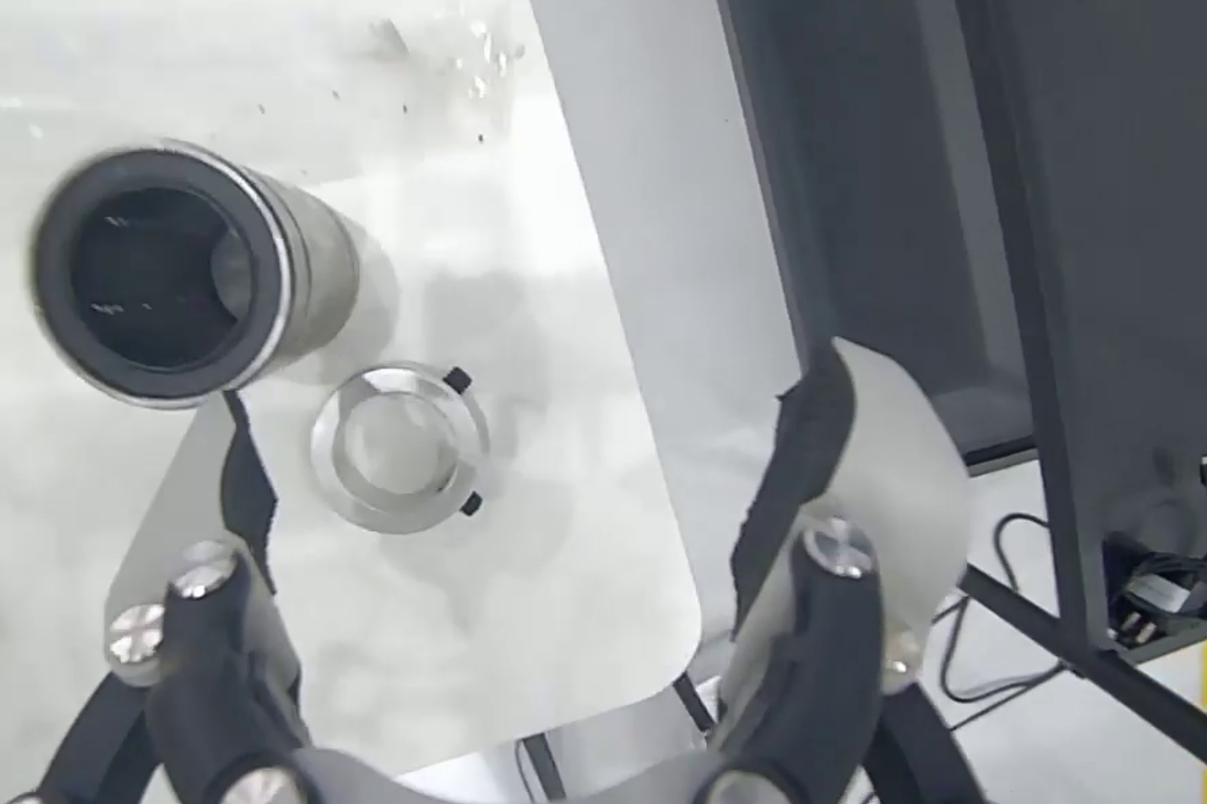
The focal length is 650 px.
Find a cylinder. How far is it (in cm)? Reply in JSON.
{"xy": [183, 274], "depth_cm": 16.5}
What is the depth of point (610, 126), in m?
0.776
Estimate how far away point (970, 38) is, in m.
0.383
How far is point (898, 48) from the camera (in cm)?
71.8
